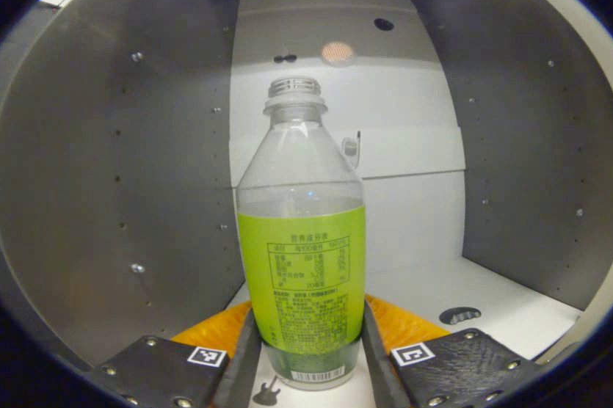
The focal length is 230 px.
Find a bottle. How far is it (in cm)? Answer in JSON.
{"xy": [299, 189], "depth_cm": 9.1}
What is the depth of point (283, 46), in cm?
33.7
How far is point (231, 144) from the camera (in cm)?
31.7
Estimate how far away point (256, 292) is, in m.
0.095
